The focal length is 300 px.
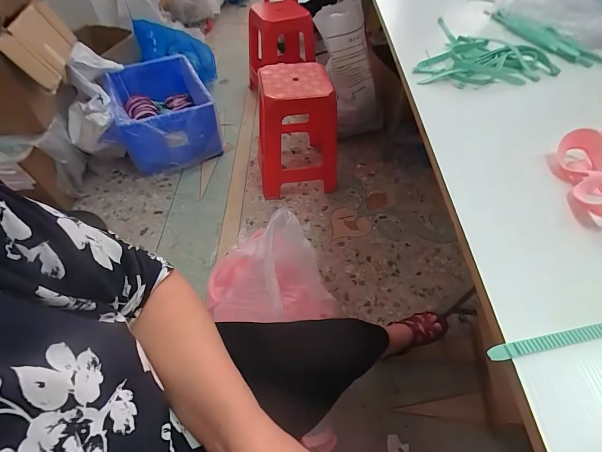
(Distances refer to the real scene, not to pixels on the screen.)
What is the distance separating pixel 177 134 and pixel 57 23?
0.64m

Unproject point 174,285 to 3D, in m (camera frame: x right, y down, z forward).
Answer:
(-0.146, 0.069, 0.347)

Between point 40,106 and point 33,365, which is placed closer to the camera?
point 33,365

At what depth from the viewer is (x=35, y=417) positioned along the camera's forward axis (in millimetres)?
167

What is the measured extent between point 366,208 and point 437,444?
86.6 cm

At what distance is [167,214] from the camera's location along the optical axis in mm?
1307

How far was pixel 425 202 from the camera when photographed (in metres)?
1.41

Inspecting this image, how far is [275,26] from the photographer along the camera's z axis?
1.60 metres

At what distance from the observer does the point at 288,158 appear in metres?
1.63

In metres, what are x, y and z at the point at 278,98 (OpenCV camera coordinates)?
(-0.081, -0.457, 1.080)

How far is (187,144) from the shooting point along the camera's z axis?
133.0 centimetres

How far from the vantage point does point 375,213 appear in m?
1.35

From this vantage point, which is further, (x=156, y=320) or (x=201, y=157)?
(x=201, y=157)

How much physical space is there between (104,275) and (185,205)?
114.7 cm

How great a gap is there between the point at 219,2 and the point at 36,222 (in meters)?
2.56

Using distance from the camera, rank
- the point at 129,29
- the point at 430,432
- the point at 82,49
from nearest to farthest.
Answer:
the point at 430,432 < the point at 82,49 < the point at 129,29

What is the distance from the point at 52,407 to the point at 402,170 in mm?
1575

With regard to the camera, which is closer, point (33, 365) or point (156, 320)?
point (33, 365)

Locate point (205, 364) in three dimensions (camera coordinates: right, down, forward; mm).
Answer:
(-92, 134, 292)

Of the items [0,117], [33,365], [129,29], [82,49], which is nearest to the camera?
[33,365]

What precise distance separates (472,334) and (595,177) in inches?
31.27

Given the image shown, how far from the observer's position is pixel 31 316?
0.19m

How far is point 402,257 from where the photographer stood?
1224 mm
